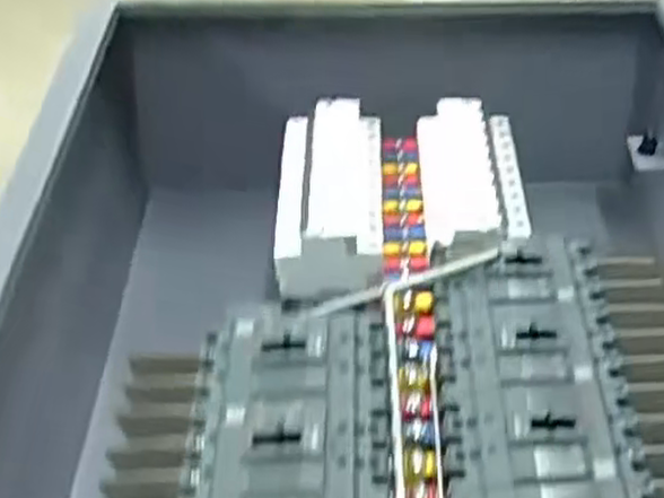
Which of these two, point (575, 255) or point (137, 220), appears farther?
point (137, 220)

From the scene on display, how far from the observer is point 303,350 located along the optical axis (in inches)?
22.10

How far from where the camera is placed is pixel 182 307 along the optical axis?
1002mm

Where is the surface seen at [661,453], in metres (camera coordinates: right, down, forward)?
(0.214, 0.133, 0.495)

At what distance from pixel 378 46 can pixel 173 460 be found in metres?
0.43

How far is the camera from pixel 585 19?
75.6 cm

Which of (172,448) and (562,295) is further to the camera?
(562,295)

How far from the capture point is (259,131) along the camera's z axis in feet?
2.86

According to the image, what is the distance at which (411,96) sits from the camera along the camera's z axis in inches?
32.39

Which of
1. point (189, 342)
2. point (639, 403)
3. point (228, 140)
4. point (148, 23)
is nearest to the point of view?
point (639, 403)

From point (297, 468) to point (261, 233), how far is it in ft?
1.65

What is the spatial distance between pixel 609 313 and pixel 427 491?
0.627 feet

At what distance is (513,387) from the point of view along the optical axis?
1.721 feet

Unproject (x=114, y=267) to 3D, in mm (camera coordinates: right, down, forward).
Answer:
(-232, 24, 951)

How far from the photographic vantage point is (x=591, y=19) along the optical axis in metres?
0.75

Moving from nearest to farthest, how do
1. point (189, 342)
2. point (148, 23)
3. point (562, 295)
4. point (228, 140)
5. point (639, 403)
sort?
point (639, 403) < point (562, 295) < point (148, 23) < point (228, 140) < point (189, 342)

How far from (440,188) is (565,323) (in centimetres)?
30.2

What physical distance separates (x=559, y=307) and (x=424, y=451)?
0.474 feet

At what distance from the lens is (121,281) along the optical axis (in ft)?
3.14

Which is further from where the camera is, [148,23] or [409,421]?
[148,23]

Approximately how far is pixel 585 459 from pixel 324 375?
17.8 cm

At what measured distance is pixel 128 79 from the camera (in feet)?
2.68

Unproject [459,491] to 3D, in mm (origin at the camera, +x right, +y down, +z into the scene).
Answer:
(78, 149, 483)
